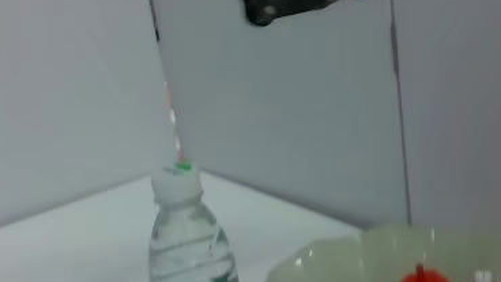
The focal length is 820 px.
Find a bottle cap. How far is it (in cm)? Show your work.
Position in the image: (176, 183)
Endpoints: (154, 189), (199, 178)
Span in pixels = sqrt((199 - 154)^2 + (189 - 178)^2) = 46 px
Real span: about 3.0 cm
Depth = focal length * real span / span in pixels = 820 * 3.0 / 46 = 53.5 cm
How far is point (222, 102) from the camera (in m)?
0.979
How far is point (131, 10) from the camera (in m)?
1.025
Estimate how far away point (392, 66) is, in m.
0.735
